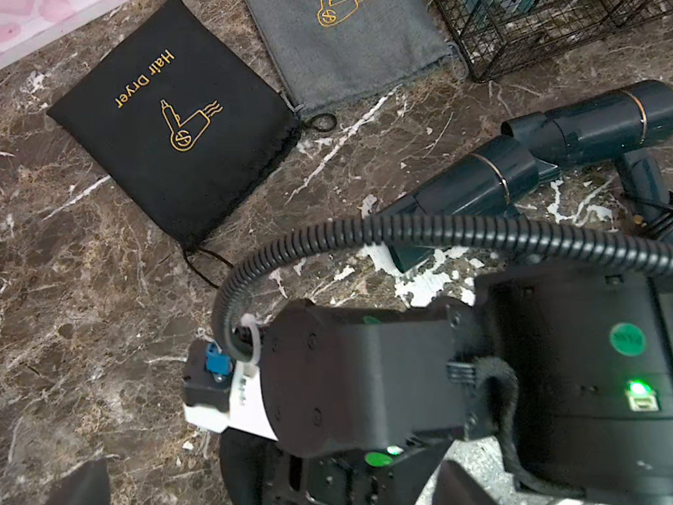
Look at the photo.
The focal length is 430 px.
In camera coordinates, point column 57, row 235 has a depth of 45 centimetres.
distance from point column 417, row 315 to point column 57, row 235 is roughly 44 centimetres
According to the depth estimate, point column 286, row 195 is 49 centimetres from the camera.
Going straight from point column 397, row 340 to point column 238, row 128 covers 39 centimetres.
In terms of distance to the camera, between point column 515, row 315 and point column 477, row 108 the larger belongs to point column 477, row 108.
